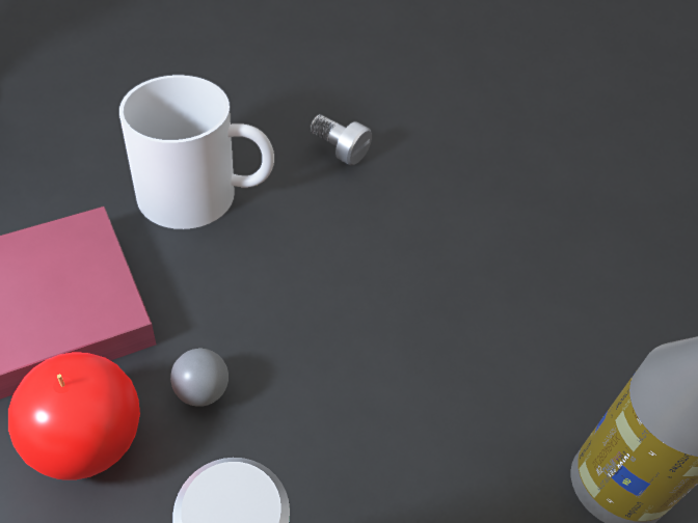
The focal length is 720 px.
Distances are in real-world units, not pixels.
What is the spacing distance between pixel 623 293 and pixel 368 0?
482 millimetres

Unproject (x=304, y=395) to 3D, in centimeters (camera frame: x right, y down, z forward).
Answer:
(-3.2, 9.6, 51.4)

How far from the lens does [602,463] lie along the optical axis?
447mm

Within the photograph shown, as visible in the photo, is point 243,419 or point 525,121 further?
point 525,121

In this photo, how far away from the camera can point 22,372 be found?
0.481 m

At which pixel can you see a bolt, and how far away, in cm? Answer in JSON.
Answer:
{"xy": [344, 138], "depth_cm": 65.3}

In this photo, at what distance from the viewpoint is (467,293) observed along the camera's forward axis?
1.931 ft

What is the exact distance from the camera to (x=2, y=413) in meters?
0.484

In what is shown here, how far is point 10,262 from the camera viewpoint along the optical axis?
535 mm

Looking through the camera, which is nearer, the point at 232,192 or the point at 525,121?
the point at 232,192

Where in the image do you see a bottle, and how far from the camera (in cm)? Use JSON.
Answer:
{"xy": [675, 420], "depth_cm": 38.2}

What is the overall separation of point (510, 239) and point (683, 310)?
146 mm

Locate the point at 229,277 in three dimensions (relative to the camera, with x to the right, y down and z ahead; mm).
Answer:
(-97, 13, 579)

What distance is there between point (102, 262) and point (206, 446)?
0.167 m

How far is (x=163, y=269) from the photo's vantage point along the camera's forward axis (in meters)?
0.579

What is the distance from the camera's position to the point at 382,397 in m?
0.519

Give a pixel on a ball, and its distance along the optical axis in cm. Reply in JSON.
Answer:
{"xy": [199, 377], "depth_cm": 47.5}

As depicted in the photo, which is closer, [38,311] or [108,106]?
[38,311]

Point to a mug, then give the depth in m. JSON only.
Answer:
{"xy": [189, 165], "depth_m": 0.558}

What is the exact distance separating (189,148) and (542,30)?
0.502 metres

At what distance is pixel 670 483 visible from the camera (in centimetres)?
41.7
